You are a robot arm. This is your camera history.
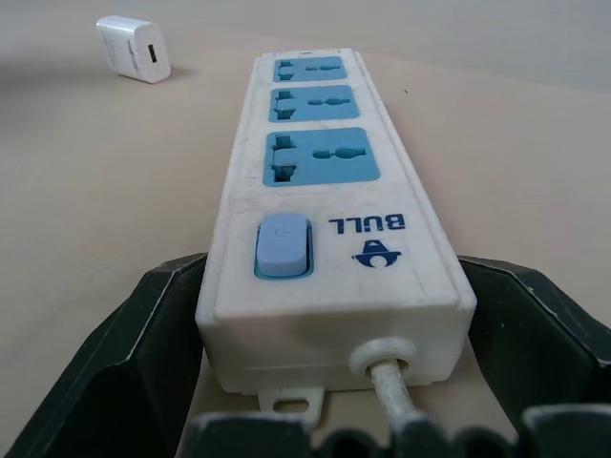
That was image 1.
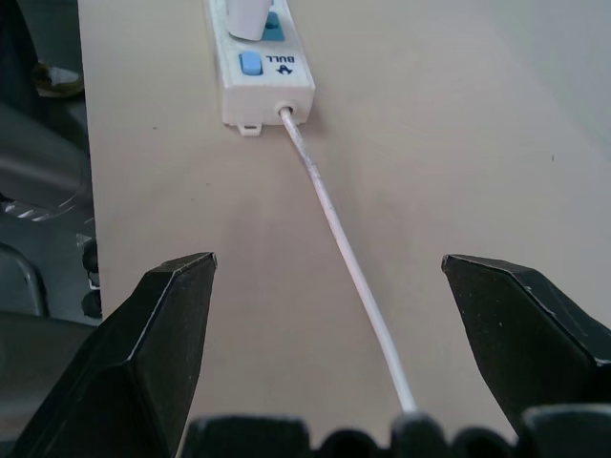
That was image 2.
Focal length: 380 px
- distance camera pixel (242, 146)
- Approximately 24.9 cm.
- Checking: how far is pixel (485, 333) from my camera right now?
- Around 8.4 cm.
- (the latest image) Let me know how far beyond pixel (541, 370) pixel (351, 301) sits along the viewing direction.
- Close to 13.0 cm.
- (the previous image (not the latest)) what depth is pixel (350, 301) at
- Its depth is about 7.0 cm.
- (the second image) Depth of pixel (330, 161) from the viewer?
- The camera is 25.8 cm from pixel (330, 161).
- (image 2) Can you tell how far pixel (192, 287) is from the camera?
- Close to 8.1 cm.
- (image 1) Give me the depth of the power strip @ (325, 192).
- Depth: 9.7 cm.
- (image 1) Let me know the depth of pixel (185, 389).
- About 7.4 cm.
